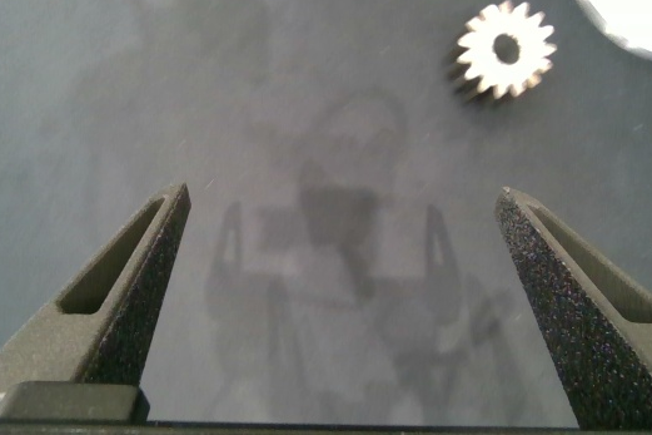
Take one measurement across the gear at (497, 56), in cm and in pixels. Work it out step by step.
True size ≈ 4.5 cm
Opposite edges: (468, 81), (543, 19)
Size in the image = sqrt((543 - 468)^2 + (81 - 19)^2) = 97 px
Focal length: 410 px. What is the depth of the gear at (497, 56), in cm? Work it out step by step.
Depth = focal length * true size / size in the image = 410 * 4.5 / 97 = 19.0 cm
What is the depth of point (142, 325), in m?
0.088
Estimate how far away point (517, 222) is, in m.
0.113
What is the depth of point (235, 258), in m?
0.211
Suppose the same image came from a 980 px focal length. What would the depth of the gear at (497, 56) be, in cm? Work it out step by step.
Depth = focal length * true size / size in the image = 980 * 4.5 / 97 = 45.5 cm
